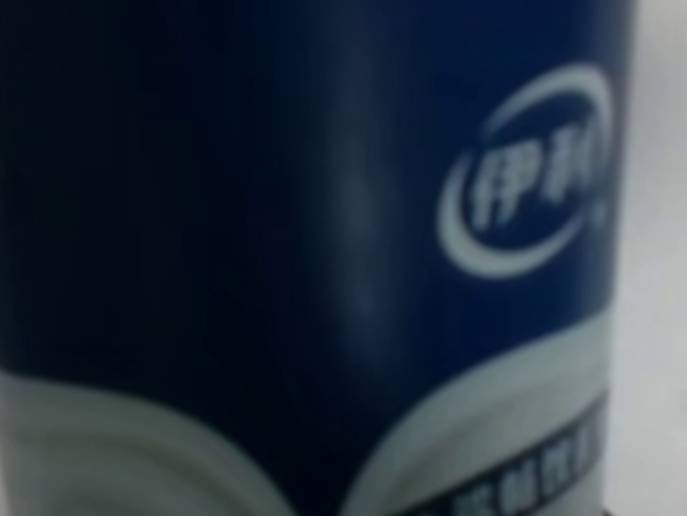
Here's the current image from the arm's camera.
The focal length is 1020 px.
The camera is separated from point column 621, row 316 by sixteen centimetres.
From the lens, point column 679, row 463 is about sixteen centimetres away.
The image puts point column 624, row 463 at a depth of sixteen centimetres.
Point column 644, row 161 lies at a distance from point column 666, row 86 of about one centimetre.
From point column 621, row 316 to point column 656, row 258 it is one centimetre.
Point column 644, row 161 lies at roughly fifteen centimetres from the camera.
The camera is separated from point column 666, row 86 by fifteen centimetres.
